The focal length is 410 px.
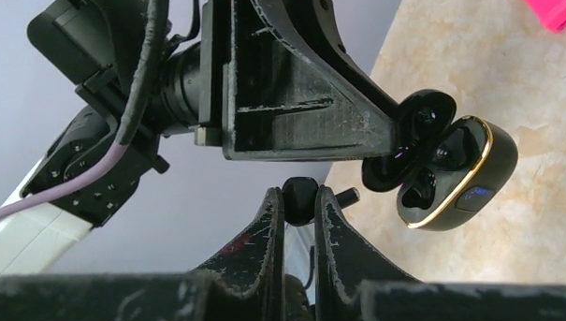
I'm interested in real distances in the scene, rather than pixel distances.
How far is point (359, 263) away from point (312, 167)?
0.654 m

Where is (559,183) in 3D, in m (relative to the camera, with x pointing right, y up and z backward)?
(0.217, -0.019, -0.300)

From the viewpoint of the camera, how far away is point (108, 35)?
241 millimetres

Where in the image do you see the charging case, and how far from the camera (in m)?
(471,167), 0.148 m

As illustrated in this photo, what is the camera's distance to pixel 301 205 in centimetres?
12.8

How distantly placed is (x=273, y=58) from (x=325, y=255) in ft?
0.433

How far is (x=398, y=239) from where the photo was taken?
470 mm

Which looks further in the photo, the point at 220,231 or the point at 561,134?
the point at 220,231

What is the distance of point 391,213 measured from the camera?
494 millimetres

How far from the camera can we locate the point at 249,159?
19.5 cm

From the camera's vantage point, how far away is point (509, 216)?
1.105ft

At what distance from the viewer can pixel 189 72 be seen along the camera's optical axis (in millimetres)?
239

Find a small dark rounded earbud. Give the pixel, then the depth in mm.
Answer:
(300,193), 134 mm

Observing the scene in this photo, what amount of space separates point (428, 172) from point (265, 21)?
3.98 inches

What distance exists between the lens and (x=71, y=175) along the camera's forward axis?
0.279 metres

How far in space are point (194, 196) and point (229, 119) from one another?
0.533 metres

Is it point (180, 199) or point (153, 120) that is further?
point (180, 199)

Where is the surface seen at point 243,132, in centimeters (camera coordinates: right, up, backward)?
(-1.9, 1.4, -19.8)

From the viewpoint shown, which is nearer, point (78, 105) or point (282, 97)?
point (282, 97)
